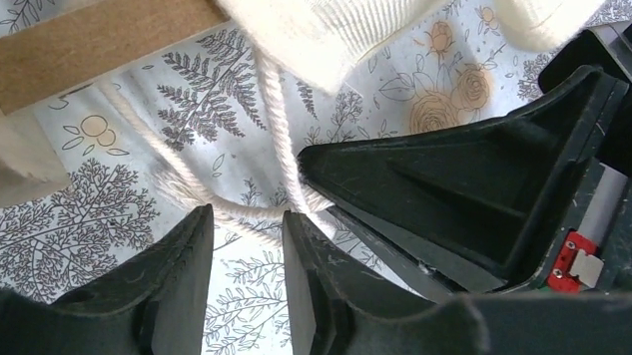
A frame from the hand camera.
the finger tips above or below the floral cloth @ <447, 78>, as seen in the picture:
Below.
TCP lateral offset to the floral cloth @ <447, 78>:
Right: 12 centimeters.
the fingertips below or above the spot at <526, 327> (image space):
Above.
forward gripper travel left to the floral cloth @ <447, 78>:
13 centimeters.
